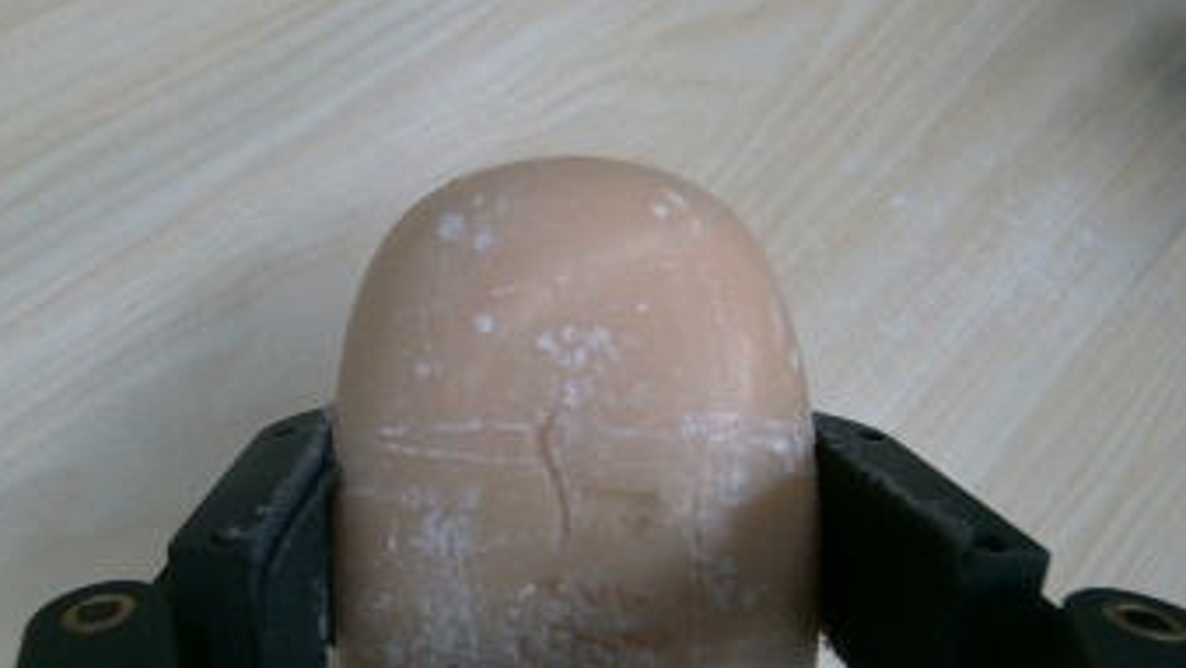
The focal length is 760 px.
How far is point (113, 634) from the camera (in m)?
0.063
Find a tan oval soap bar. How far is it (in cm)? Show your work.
Location: (579, 522)
Edge pixels: (341, 496), (813, 496)
Apparent size = 813 - 341 = 472 px
Physical size: about 5.2 cm
Distance = focal length * physical size / apparent size = 760 * 5.2 / 472 = 8.4 cm
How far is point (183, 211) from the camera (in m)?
0.167
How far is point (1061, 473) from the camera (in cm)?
22.0
